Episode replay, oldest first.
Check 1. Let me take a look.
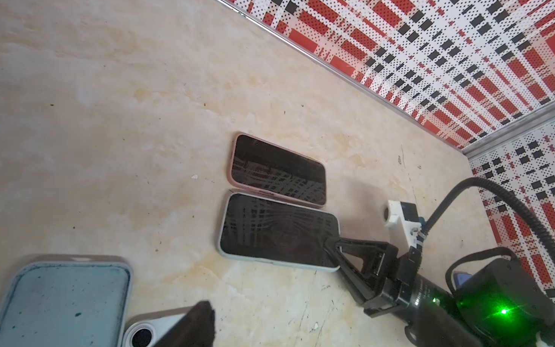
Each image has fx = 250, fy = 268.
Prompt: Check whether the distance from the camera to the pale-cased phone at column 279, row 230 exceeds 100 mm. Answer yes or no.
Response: Yes.

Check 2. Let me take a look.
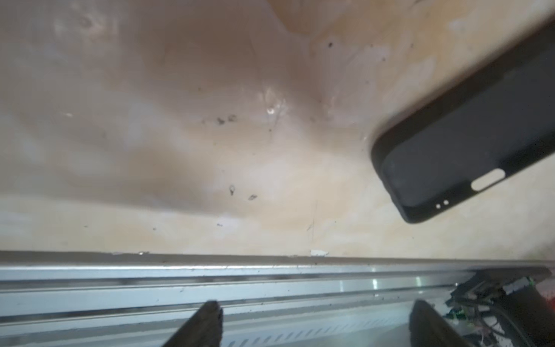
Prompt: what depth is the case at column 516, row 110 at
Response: 103 mm.

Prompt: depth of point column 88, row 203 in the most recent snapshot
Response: 103 mm.

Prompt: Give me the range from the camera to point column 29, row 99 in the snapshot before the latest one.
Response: 277 mm.

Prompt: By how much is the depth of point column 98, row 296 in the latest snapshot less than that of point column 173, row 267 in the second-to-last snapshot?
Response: 131 mm.

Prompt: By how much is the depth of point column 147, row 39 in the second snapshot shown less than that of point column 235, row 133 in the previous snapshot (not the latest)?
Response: 299 mm.

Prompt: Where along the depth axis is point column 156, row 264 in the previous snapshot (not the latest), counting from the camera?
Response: 267 mm.

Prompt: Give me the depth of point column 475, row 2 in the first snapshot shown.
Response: 448 mm.

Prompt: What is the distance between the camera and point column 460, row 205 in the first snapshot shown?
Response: 601 mm.

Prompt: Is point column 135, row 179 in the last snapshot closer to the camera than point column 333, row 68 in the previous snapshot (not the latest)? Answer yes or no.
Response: Yes.

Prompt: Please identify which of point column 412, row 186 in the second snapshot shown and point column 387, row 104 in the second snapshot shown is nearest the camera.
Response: Point column 387, row 104 in the second snapshot shown.

